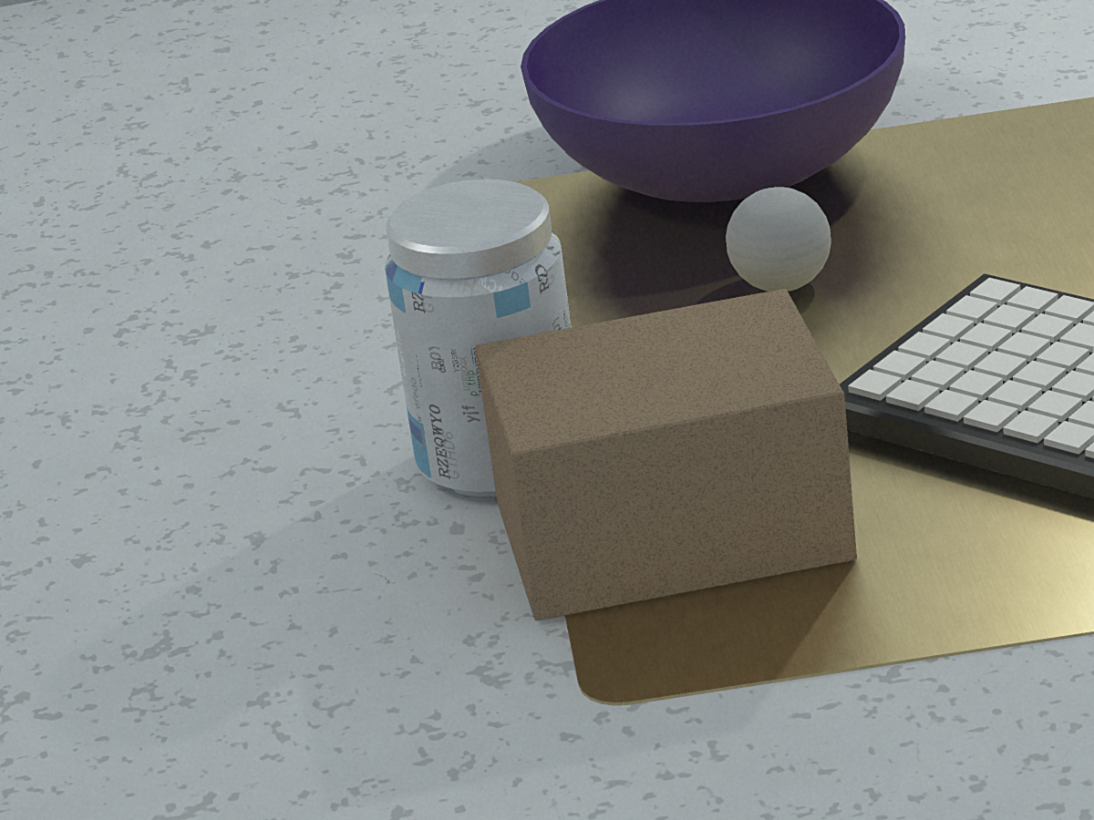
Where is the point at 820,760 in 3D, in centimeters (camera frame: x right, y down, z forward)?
(9.8, 12.5, 109.7)

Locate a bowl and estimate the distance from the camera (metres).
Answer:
[713, 83], 1.595 metres

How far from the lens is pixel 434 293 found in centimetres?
123.5

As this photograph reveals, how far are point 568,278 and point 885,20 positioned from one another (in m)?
0.22

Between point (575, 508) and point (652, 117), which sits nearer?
point (575, 508)

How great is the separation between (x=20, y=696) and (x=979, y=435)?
1.304ft

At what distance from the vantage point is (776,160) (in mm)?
1451

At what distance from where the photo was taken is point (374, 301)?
1.46 meters

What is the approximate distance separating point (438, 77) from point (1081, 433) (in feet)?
1.84

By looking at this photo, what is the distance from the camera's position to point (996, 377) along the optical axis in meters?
1.29

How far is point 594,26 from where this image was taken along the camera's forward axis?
158.2cm

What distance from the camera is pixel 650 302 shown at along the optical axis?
1.42 metres

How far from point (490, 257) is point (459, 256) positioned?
1.2cm

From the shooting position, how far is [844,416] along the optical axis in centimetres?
117.6

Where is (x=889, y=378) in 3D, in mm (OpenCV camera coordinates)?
(144, -13, 1297)

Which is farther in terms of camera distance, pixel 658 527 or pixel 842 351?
pixel 842 351

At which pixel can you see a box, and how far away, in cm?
[667, 453], 117.0 cm

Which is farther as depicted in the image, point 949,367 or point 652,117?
point 652,117

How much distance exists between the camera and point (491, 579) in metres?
1.23
